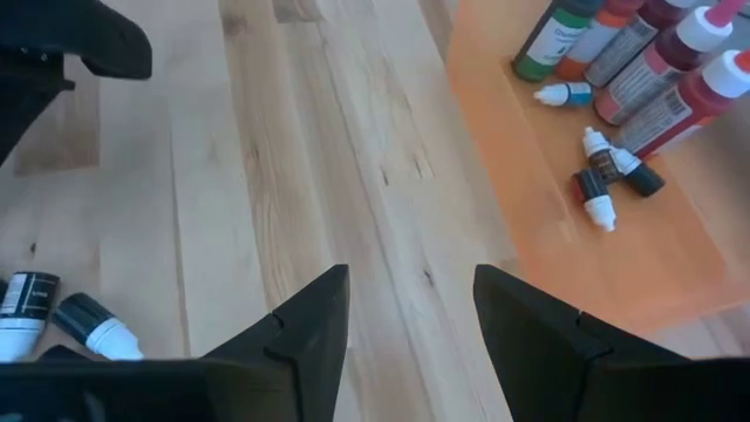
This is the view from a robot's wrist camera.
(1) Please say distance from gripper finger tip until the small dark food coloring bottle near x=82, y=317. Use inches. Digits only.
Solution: 7.2
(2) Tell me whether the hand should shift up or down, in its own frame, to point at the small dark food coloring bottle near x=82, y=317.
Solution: down
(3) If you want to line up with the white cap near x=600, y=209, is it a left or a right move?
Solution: right
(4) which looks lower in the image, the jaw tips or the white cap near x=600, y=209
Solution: the jaw tips
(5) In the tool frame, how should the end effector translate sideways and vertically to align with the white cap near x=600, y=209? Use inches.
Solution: right by 5.9, then down by 1.5
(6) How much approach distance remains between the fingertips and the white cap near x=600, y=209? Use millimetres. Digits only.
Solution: 162
